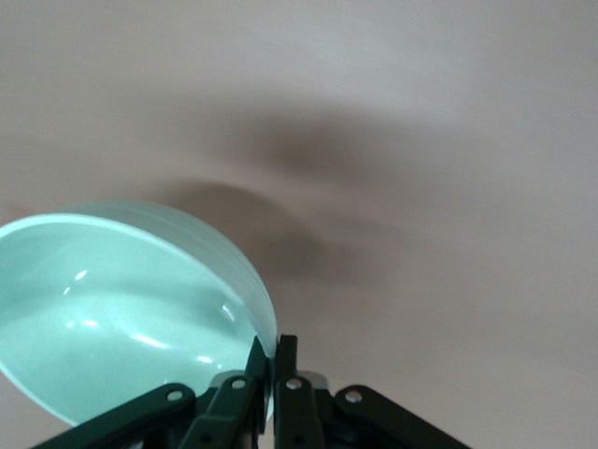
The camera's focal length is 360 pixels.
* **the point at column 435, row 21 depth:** 194 mm
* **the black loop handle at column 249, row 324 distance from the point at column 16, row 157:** Not in the image
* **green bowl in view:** Yep
